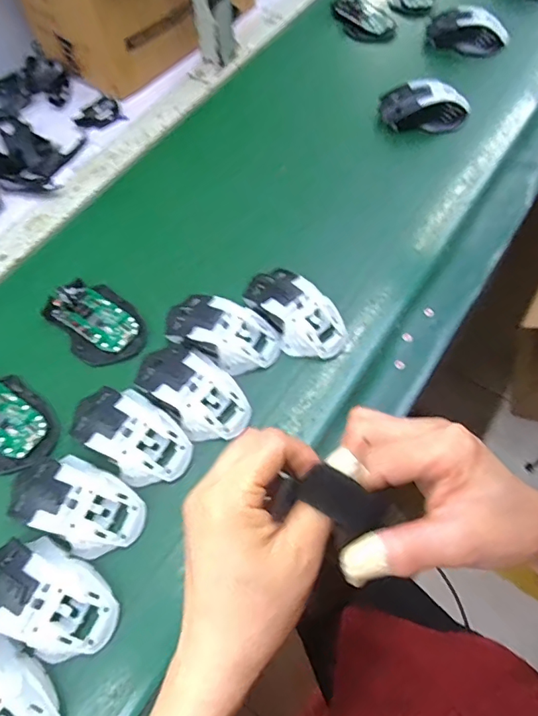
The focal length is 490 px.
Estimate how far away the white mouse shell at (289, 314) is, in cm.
48.2
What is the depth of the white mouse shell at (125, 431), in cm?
42.7
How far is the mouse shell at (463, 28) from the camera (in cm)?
70.2
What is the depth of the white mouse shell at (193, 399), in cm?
44.7
